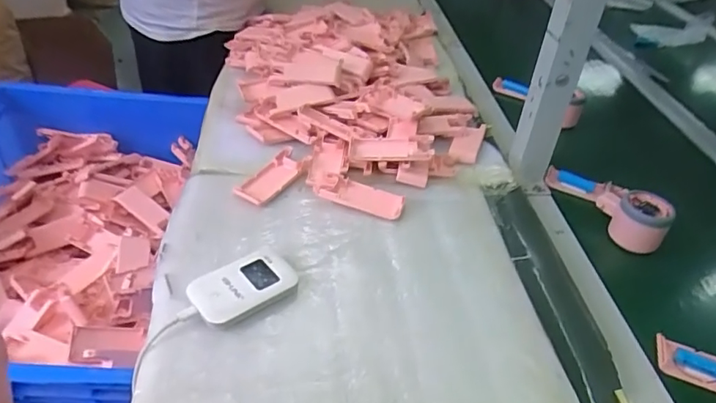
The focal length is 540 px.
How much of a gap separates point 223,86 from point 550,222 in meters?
0.550

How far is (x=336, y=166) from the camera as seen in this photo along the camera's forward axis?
0.662 metres

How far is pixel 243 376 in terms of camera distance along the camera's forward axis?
1.453ft

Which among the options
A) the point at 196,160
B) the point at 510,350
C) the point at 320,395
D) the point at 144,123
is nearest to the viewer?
the point at 320,395

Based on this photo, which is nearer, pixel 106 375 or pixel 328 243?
pixel 106 375

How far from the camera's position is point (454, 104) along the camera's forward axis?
78.6 cm

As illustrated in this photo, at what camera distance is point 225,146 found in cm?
69.7

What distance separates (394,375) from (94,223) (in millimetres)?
550

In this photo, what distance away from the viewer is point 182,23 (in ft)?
3.086

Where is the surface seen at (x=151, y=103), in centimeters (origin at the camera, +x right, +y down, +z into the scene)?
(-33.4, -15.8, 86.9)

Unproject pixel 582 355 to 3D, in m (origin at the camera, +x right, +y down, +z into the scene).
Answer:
(0.205, 0.140, 0.488)

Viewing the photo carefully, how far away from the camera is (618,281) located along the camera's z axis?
1.112m

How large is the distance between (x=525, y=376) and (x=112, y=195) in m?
0.668

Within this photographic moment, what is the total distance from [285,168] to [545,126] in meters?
0.326

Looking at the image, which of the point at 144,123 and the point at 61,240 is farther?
the point at 144,123

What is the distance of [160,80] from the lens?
1090mm

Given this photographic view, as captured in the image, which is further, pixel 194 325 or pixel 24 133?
pixel 24 133

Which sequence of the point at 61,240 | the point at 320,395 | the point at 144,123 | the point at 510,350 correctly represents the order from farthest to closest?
the point at 144,123, the point at 61,240, the point at 510,350, the point at 320,395

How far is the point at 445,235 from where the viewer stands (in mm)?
609

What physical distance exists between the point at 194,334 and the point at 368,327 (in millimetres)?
154

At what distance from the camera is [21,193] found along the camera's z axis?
2.648 feet

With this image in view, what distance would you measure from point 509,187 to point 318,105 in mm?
283

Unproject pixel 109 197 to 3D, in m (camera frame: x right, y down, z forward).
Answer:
(-0.385, -0.006, 0.834)
